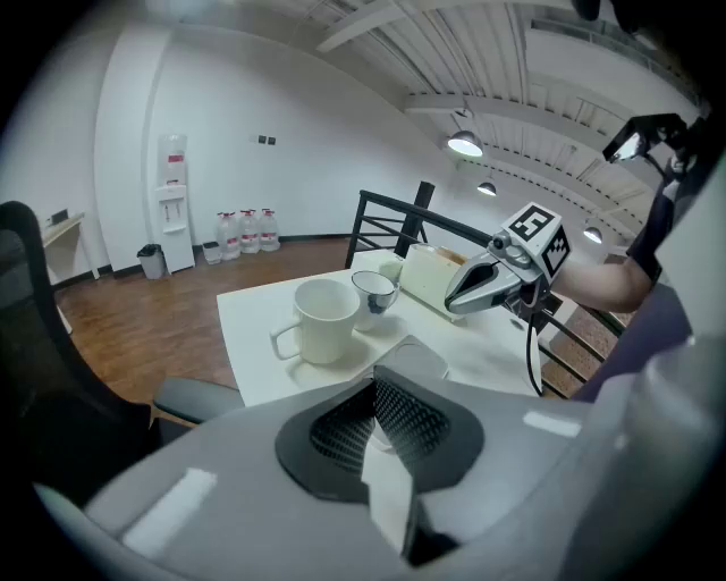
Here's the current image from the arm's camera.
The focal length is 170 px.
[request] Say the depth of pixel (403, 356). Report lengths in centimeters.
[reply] 27 centimeters
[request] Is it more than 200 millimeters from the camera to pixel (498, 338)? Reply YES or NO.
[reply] YES
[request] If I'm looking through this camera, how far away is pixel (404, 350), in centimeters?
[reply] 28 centimeters
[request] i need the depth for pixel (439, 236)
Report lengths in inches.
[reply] 144 inches
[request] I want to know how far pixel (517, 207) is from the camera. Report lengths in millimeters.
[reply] 2902 millimeters
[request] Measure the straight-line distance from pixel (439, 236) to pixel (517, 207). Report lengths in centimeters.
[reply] 199 centimeters
